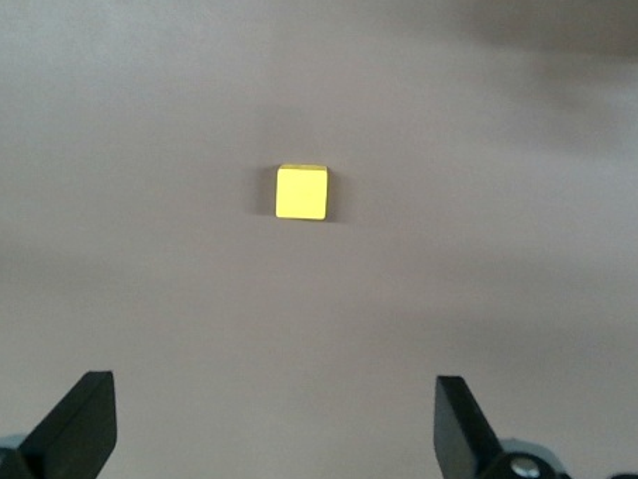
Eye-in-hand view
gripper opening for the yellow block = 0.050m
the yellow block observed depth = 0.543m
